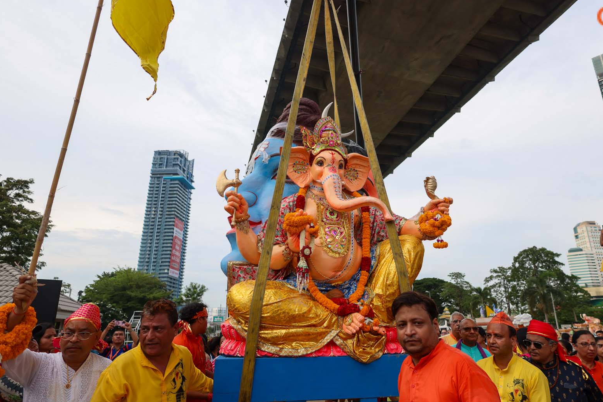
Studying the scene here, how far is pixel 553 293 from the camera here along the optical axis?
95.0 feet

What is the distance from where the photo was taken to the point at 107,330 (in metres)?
5.94

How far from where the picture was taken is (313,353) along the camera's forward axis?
2.73 metres

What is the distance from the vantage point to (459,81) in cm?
779

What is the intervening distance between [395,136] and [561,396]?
8.04 m

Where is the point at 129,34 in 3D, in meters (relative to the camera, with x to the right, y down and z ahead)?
(-1.32, -1.28, 2.93)

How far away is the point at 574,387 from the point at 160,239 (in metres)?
56.4

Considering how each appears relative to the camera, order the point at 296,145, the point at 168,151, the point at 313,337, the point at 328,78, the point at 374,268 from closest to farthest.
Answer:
the point at 313,337 → the point at 374,268 → the point at 296,145 → the point at 328,78 → the point at 168,151

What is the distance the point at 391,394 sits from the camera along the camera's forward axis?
259 cm

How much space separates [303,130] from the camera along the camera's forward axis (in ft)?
12.5

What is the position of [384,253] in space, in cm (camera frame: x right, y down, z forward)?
(80, 51, 328)

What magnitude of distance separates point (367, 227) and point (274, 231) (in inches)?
46.3

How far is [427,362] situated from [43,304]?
246 inches

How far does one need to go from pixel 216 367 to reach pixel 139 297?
28.5 metres

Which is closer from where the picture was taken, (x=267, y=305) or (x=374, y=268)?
(x=267, y=305)

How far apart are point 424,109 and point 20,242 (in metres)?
19.2

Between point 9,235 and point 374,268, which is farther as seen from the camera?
point 9,235

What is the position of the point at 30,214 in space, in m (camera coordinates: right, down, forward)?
(-13.35, 0.74, 18.73)

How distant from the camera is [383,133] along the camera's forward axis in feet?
29.7

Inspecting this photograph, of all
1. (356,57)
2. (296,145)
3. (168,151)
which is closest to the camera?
(296,145)

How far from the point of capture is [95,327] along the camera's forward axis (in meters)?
2.26

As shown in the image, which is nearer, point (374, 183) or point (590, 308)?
point (374, 183)

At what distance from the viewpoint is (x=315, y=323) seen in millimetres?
2886
